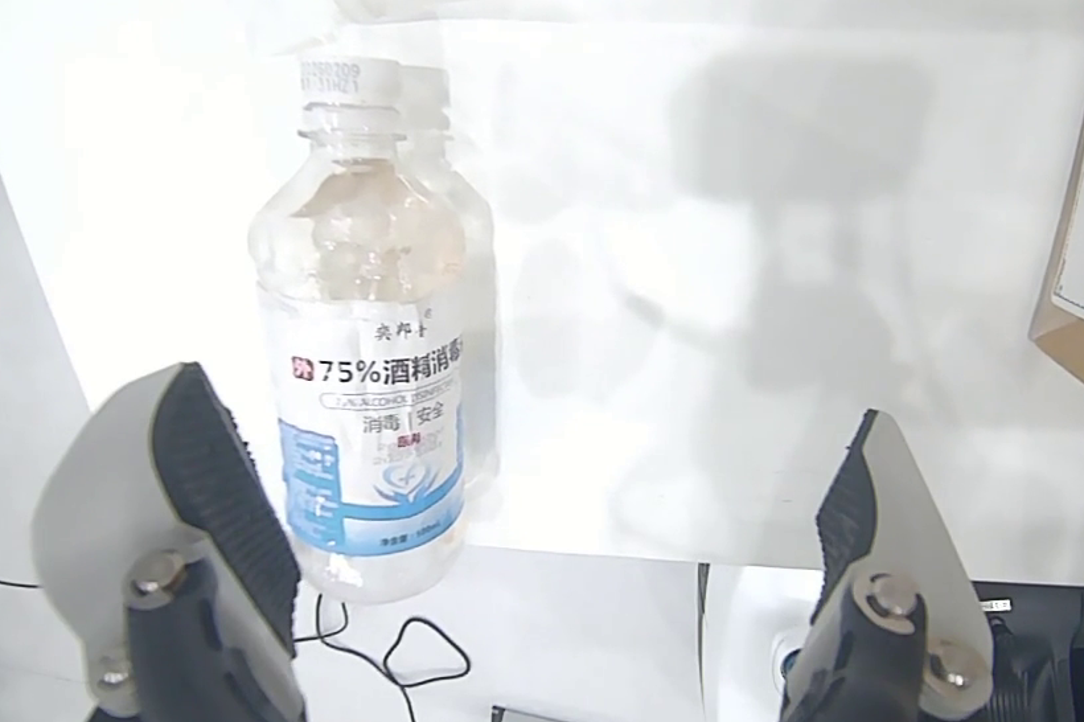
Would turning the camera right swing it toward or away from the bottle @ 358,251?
away from
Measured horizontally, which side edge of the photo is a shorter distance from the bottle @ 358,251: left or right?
left
